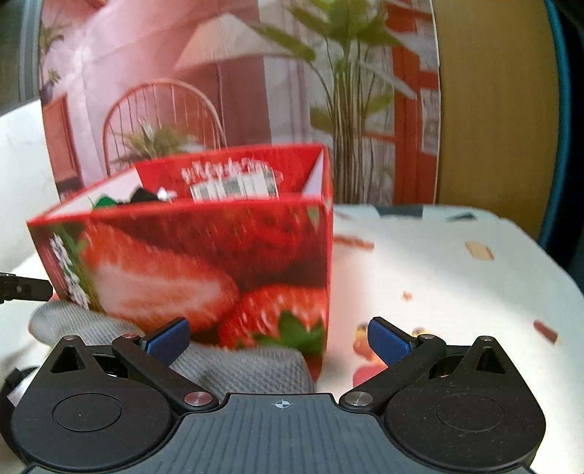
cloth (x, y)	(248, 368)
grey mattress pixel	no grey mattress visible
